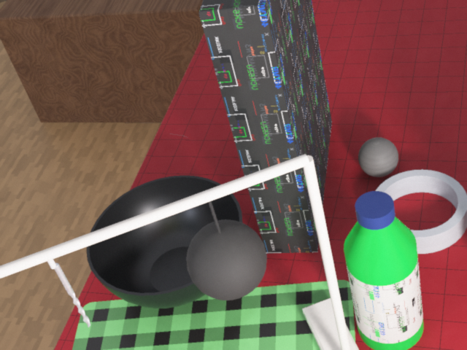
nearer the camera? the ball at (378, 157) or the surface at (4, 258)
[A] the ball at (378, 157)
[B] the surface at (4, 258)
[A] the ball at (378, 157)
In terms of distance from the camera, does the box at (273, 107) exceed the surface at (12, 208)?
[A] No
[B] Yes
[A] No
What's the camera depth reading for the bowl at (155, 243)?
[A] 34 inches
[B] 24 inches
[A] 34 inches
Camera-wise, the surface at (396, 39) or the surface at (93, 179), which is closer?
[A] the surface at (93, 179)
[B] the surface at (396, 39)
[B] the surface at (396, 39)
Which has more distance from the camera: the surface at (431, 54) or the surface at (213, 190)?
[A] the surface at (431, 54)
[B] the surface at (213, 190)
[A] the surface at (431, 54)
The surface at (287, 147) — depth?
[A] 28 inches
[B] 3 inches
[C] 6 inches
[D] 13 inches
[A] 28 inches
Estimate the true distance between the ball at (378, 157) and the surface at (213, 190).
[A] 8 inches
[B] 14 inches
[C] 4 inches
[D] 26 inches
[B] 14 inches
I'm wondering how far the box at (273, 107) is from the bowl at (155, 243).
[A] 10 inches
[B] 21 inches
[A] 10 inches
